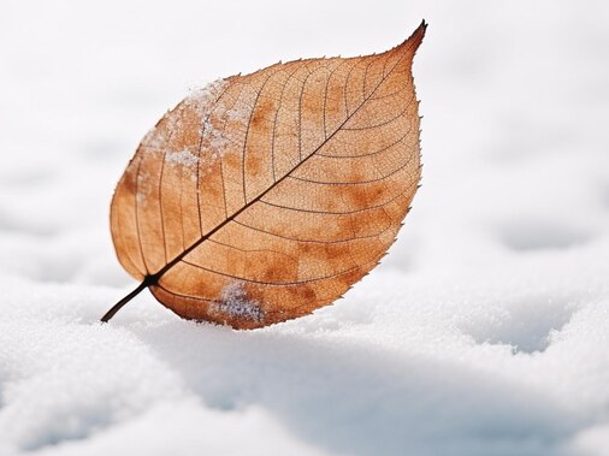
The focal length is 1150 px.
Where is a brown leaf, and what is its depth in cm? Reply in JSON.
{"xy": [271, 188], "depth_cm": 22.1}
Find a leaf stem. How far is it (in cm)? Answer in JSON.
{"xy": [129, 297], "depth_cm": 22.7}
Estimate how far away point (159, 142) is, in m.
0.224
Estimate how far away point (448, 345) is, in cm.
22.6
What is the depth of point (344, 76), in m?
0.220
